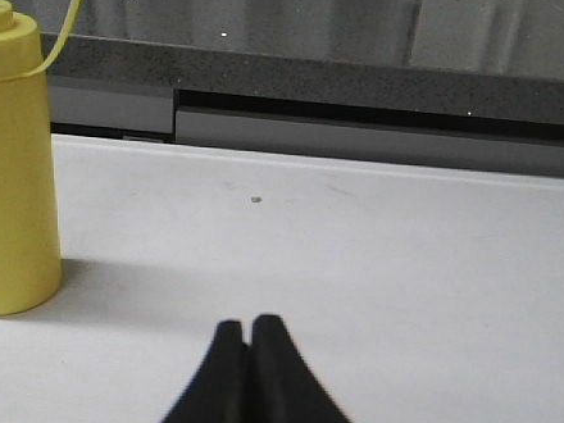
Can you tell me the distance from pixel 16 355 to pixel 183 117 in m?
0.305

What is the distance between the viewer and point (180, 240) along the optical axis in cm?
45.4

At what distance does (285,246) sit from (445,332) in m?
0.127

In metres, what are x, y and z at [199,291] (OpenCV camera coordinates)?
(-0.053, 0.052, 0.405)

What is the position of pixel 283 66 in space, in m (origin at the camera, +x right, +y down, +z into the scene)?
(0.002, -0.126, 0.546)

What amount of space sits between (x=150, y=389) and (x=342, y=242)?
19.5 centimetres

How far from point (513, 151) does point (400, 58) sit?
140 millimetres

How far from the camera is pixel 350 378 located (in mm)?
353

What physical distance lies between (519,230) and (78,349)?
349 mm

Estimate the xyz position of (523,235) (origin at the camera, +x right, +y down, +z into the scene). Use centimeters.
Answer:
(18.9, 1.8, 51.0)

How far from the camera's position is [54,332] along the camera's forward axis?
35.6 cm

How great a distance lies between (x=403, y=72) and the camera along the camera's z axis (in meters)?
0.546

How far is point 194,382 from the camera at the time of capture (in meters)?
0.091

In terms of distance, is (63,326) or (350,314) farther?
(350,314)

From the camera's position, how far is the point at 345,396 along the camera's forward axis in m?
0.342

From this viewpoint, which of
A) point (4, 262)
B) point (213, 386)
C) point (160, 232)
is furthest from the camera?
point (160, 232)

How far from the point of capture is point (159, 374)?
0.339 meters

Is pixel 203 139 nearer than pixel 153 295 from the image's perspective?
No

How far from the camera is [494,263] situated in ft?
1.543

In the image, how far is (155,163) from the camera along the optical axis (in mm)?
556

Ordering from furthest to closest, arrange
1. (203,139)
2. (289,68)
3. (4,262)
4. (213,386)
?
(203,139)
(289,68)
(4,262)
(213,386)

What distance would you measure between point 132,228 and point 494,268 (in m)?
0.263

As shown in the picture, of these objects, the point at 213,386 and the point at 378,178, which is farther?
the point at 378,178
